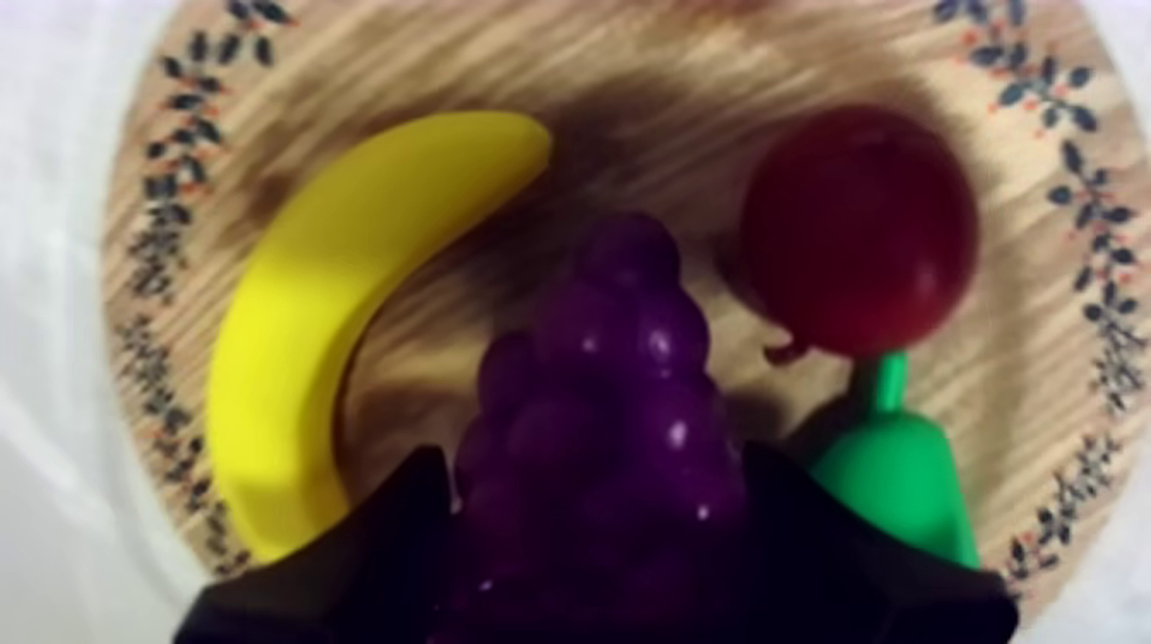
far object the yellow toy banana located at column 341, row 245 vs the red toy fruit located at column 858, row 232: the yellow toy banana
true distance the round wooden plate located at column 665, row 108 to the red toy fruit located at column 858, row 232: 5.9cm
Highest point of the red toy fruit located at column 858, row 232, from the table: 4.7cm
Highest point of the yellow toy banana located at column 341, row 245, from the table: 3.7cm
